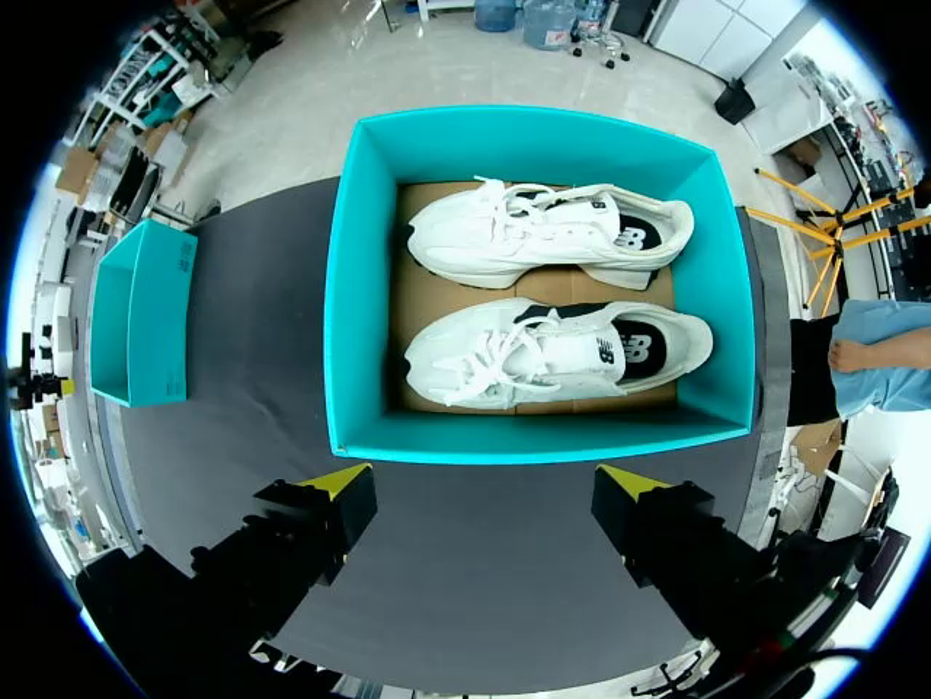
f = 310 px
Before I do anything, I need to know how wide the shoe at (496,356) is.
80 millimeters.

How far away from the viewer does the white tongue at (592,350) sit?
245 millimeters.

